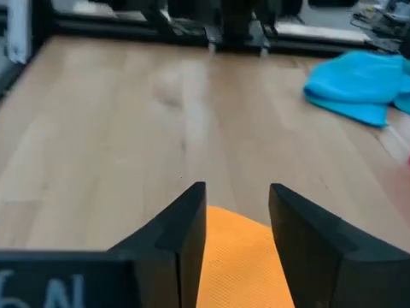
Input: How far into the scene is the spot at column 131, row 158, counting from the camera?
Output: 30.8 centimetres, roughly.
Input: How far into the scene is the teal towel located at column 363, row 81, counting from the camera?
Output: 47.7 centimetres, roughly.
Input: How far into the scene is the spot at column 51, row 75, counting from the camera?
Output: 40.1 centimetres, roughly.
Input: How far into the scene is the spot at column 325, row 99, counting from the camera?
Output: 44.4 centimetres, roughly.
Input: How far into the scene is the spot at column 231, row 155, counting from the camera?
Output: 33.4 centimetres, roughly.
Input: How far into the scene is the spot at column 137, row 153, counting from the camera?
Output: 31.5 centimetres, roughly.
